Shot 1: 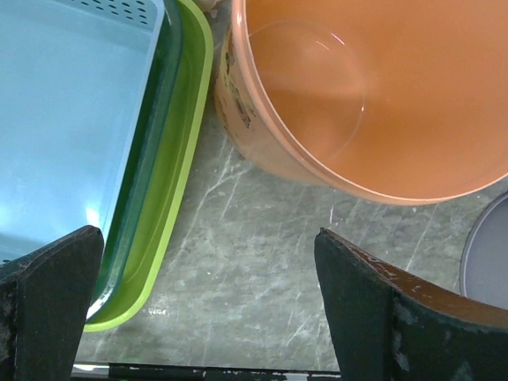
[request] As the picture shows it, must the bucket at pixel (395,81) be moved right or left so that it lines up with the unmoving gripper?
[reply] Left.
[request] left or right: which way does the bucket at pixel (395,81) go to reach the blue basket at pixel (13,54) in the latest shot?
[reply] Left.
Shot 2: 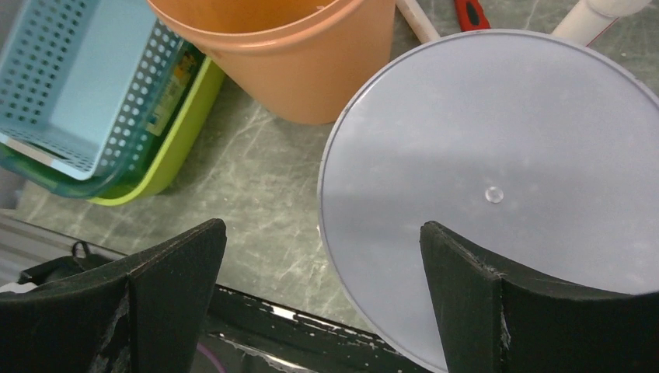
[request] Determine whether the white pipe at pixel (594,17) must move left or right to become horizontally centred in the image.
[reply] Left.
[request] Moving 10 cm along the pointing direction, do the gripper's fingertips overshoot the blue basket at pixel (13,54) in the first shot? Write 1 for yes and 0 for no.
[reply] 0
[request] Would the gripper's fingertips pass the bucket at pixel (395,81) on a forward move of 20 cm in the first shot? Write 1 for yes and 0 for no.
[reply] 0
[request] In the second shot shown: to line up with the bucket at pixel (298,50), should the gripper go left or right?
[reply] Left.
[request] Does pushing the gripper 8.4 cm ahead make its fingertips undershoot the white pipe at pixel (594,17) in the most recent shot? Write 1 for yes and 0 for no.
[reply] 1
